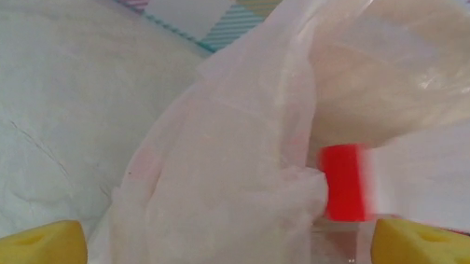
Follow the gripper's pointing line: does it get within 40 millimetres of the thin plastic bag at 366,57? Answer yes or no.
No
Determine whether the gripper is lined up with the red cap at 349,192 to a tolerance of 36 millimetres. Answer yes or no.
No
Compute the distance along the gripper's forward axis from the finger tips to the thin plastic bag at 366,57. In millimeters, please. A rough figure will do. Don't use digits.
One hundred forty-seven millimetres
